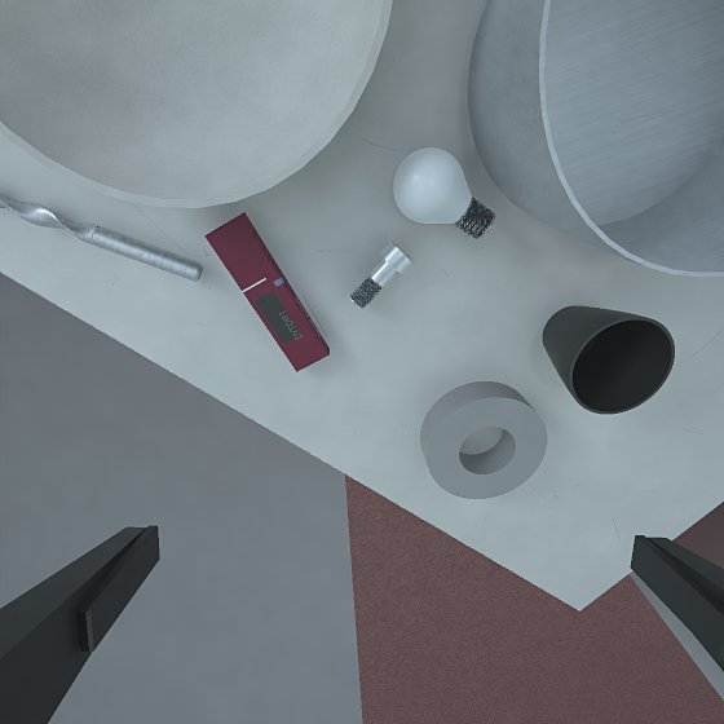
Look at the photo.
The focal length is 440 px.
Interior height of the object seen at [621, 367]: 0.043 m
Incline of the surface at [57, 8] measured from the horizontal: 33°
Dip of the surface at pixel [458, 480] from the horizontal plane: 0°
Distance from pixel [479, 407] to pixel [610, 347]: 0.076 m
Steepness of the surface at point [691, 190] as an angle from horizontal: 83°
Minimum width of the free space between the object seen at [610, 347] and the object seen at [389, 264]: 0.079 m
